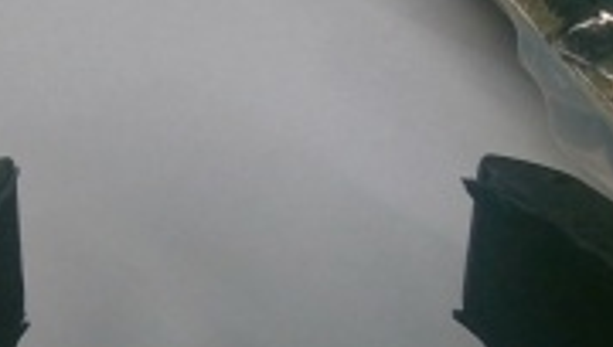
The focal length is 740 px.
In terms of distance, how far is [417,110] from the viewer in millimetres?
171

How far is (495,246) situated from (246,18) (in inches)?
4.10

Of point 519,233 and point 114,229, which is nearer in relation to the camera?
point 519,233

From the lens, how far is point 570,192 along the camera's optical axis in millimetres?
95

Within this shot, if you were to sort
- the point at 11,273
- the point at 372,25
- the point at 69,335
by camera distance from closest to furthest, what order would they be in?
1. the point at 11,273
2. the point at 69,335
3. the point at 372,25

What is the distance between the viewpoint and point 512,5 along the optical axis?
0.545ft

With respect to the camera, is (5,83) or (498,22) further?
(498,22)

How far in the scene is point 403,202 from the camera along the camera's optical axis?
157 millimetres

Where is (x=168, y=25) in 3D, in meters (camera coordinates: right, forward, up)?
(-0.034, 0.179, 0.037)

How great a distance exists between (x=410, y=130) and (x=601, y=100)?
3.7cm

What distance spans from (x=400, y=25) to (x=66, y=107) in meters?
0.083

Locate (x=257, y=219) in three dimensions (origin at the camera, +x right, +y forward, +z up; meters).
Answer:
(-0.010, 0.151, -0.009)

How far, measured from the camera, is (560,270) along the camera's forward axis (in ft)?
0.282

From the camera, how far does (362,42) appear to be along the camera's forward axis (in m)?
0.181

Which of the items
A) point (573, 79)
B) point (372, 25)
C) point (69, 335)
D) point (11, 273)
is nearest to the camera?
point (11, 273)

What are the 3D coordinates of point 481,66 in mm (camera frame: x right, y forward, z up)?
(40, 180, 25)

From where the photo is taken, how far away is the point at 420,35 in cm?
18.4

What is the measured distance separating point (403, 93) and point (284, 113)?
28 mm

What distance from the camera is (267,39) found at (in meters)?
0.179

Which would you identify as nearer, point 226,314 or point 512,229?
point 512,229

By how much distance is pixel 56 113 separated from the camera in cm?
16.1

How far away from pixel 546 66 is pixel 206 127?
0.072 meters
